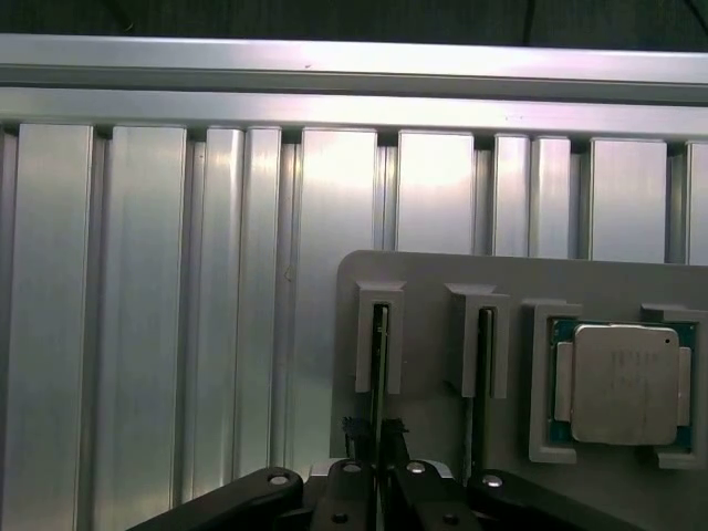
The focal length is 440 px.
how wide would u say the processor chip is
The processor chip: about 50 mm.
What's the z-distance of the ram from the camera?
Around 148 mm.
